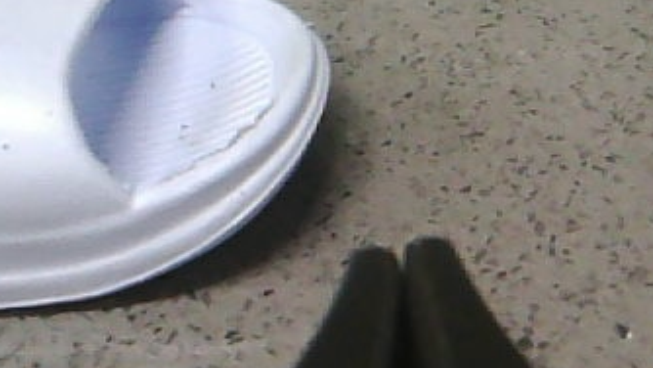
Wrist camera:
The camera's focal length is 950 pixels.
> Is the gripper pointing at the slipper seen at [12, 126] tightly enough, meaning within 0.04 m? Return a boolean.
False
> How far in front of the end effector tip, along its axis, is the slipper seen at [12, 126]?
0.066 m.
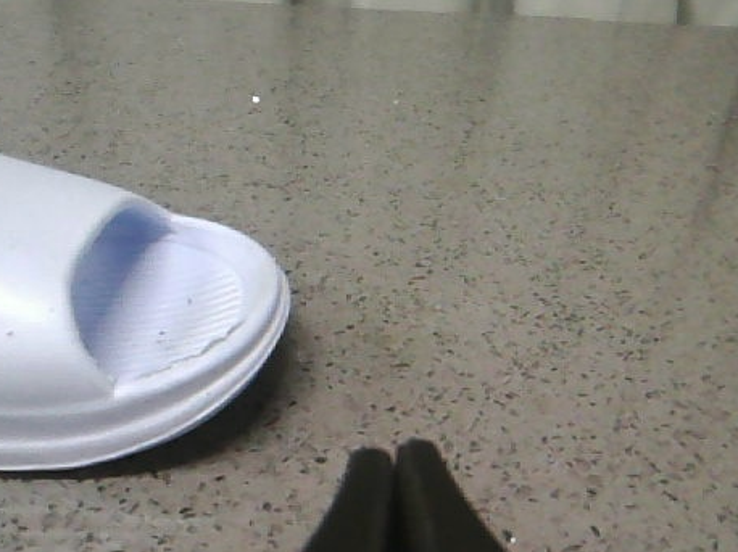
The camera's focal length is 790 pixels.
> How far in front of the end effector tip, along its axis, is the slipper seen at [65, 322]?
0.064 m.
